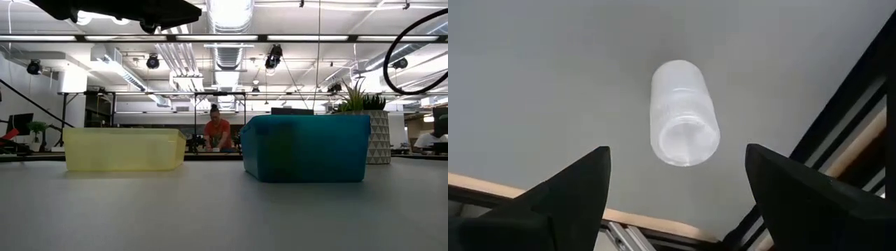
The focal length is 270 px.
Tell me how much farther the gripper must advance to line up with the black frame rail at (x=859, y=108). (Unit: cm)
6.3 cm
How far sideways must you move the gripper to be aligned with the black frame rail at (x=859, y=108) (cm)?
Right 11.5 cm
